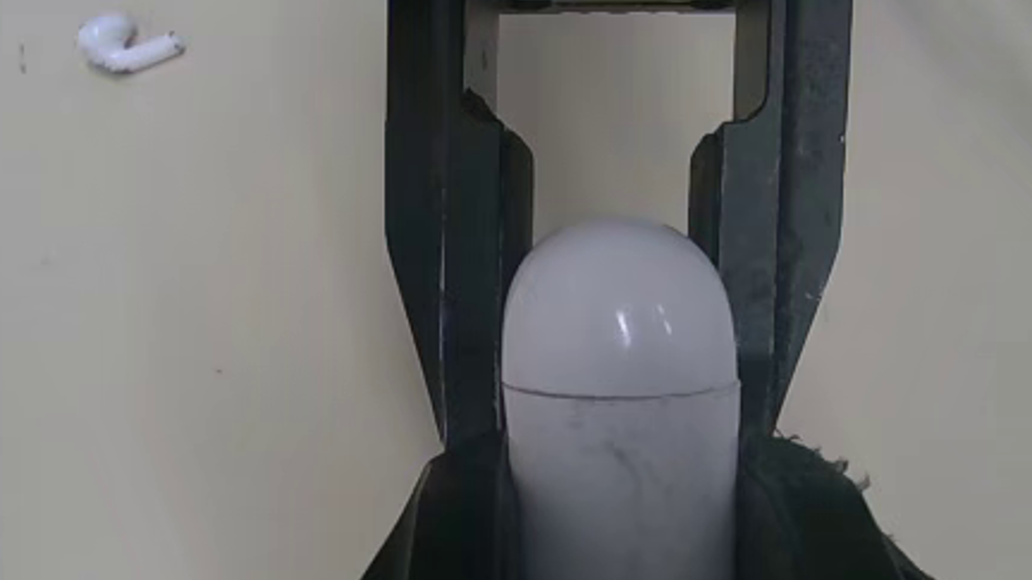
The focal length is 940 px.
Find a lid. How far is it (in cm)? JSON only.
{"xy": [615, 294], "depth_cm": 7.9}
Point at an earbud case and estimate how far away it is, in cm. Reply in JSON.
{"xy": [615, 497], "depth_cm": 7.8}
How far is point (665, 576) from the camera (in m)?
0.079
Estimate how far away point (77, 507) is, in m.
0.239
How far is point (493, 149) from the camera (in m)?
0.107
